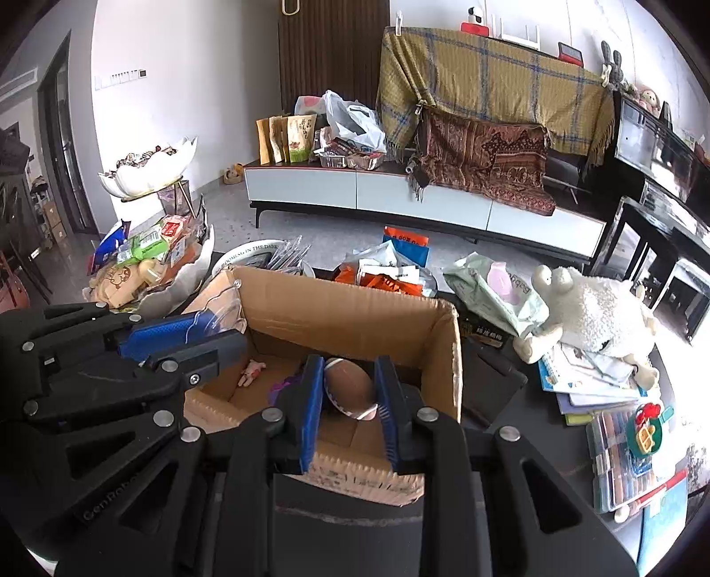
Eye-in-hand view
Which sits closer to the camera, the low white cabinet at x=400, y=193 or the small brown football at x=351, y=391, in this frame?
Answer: the small brown football
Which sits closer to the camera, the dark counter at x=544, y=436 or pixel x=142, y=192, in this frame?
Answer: the dark counter at x=544, y=436
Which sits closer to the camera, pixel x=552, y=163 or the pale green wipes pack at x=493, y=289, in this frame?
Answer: the pale green wipes pack at x=493, y=289
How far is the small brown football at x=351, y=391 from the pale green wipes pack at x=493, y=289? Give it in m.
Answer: Somewhere around 0.280 metres.
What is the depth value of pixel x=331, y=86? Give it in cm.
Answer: About 127.5 centimetres.
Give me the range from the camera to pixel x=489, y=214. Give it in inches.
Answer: Pixel x=489, y=214 sits about 43.5 inches away.
